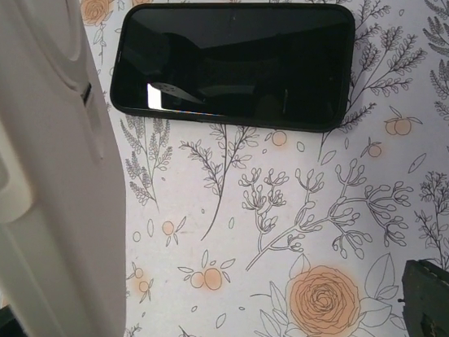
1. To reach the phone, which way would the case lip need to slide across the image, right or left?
left
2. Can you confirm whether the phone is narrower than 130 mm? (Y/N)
Y
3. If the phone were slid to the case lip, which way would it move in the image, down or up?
down
